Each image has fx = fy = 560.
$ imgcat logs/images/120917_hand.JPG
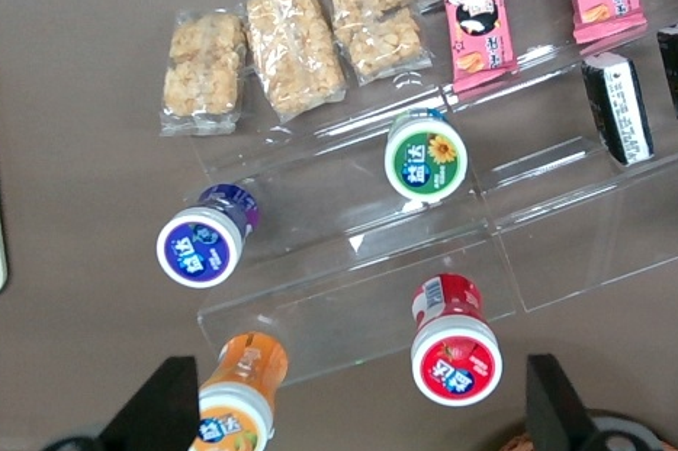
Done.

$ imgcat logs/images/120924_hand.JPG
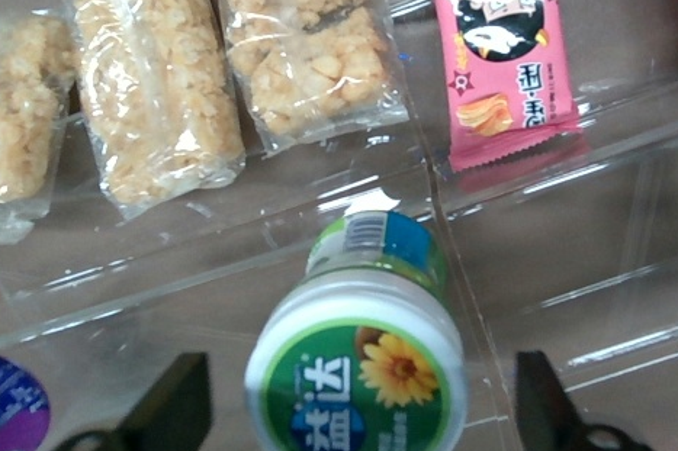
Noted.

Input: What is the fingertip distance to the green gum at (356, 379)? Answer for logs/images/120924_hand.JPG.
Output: Roughly 25mm.
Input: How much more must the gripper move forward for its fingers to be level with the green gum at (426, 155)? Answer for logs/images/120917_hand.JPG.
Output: Roughly 220mm.
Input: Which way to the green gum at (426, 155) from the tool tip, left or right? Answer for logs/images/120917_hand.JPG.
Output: Right.
